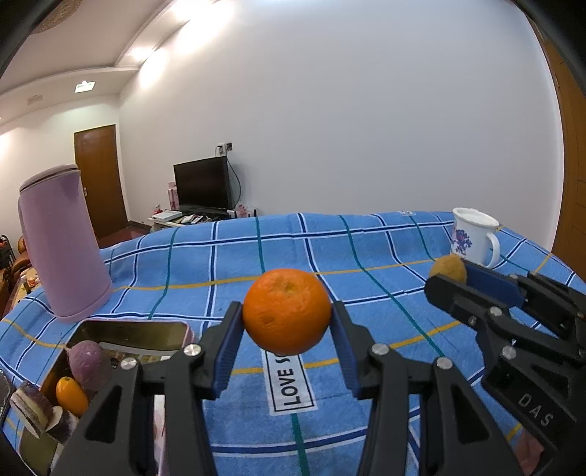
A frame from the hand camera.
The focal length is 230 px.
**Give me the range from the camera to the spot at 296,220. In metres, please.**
It's about 0.395 m away.

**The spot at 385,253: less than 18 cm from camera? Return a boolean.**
False

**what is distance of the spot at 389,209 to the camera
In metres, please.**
Its depth is about 1.240 m.

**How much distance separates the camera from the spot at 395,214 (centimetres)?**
Maybe 41.2 cm.

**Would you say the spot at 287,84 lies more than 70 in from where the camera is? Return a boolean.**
False

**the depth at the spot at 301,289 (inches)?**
I'd say 4.2 in.

